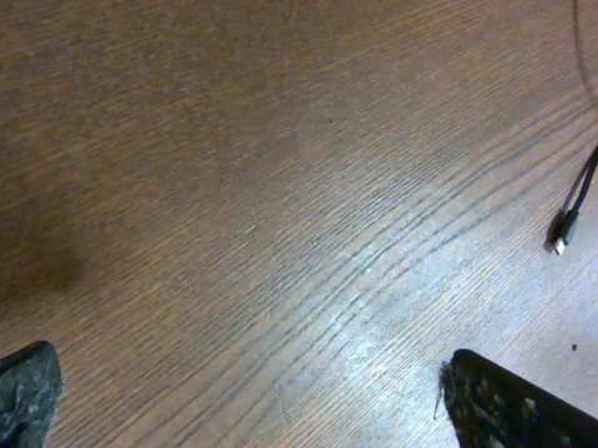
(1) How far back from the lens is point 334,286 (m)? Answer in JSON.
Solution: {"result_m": 0.166}
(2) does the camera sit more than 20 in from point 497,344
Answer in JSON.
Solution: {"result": false}
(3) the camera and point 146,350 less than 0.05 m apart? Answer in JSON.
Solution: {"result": false}
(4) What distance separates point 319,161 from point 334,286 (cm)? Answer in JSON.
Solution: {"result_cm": 5.1}
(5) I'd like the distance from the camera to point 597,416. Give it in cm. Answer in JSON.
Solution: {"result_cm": 28.3}
